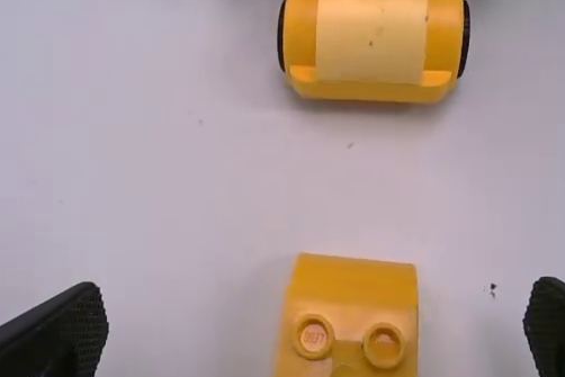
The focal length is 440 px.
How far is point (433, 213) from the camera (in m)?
0.135
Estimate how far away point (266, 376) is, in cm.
11.7
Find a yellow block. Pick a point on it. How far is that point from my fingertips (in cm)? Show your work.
Where the fingertips would meet: pixel (316, 305), depth ≈ 9.5 cm
Yellow block: pixel (348, 330), depth ≈ 9.9 cm
Ahead = object depth − fingertip depth = 9.9 − 9.5 = 0.4 cm
Right of the fingertips ≈ 0.7 cm
Down from the fingertips ≈ 0.7 cm
Total distance = √(ahead² + right² + down²) = √(0.4² + 0.7² + 0.7²) = 1.1 cm
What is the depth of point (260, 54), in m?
0.170
